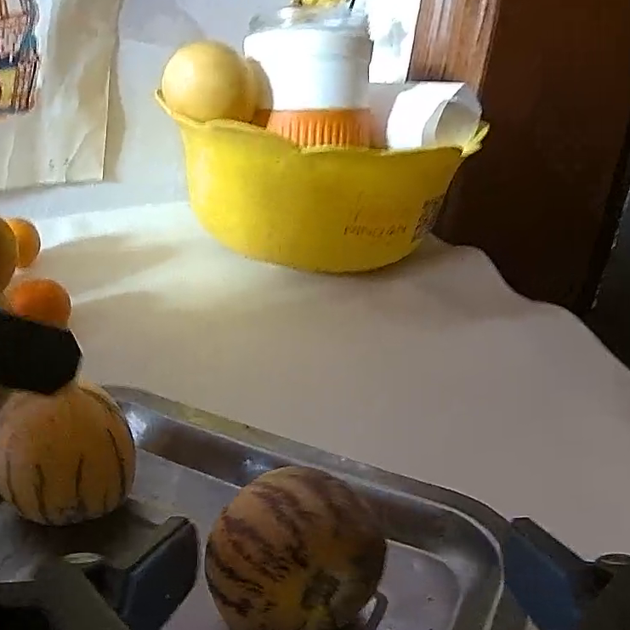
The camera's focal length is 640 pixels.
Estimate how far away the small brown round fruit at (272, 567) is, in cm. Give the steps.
Actual span ≈ 4.2 cm
Opposite edges: (213, 597), (374, 516)
Apparent span = √((374 - 213)² + (597 - 516)²) = 180 px
Distance = focal length × actual span / apparent span = 640 × 4.2 / 180 = 14.9 cm
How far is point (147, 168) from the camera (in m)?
0.464
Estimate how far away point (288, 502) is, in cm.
14.1
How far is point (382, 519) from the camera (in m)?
0.218
